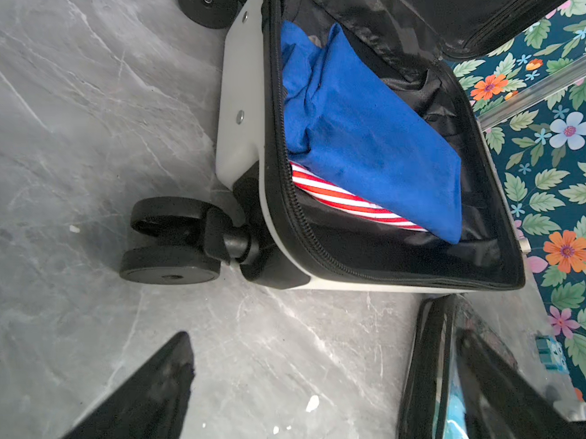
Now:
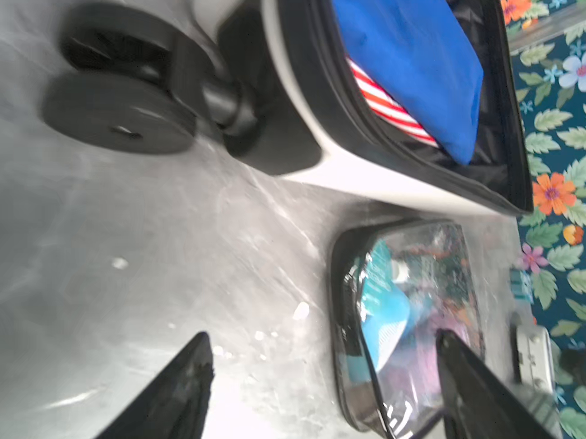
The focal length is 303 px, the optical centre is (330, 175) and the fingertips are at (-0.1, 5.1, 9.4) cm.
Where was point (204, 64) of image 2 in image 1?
[224, 221]
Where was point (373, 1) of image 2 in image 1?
[347, 137]
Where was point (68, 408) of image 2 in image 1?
out of view
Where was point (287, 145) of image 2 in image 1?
[284, 272]
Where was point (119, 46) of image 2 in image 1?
[169, 220]
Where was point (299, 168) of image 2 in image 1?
[294, 285]
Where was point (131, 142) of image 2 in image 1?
[175, 280]
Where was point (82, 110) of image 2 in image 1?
[146, 271]
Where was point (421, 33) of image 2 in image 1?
[393, 147]
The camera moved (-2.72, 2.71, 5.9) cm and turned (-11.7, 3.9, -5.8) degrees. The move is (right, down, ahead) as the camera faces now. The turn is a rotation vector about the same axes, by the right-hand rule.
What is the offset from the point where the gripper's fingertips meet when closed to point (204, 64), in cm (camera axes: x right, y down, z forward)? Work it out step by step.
In image 1: (224, 221)
Lens distortion: small, but non-square pixels can throw off triangulation
Estimated depth ≈ 13.7 cm
Right of the camera ≈ -5.7 cm
Down from the camera ≈ -4.7 cm
From the fingertips = (right, down, depth) - fingertips = (-5.7, -4.7, 13.7) - (-0.1, 5.1, 9.4) = (-5.6, -9.8, 4.3) cm
Between the fingers? no
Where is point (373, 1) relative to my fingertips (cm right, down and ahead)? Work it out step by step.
In image 1: (347, 137)
Lens distortion: small, but non-square pixels can throw off triangulation
Estimated depth ≈ 21.1 cm
Right of the camera ≈ 3.0 cm
Down from the camera ≈ -11.4 cm
From the fingertips = (right, down, depth) - fingertips = (3.0, -11.4, 21.1) - (-0.1, 5.1, 9.4) = (3.1, -16.5, 11.7) cm
Between the fingers? no
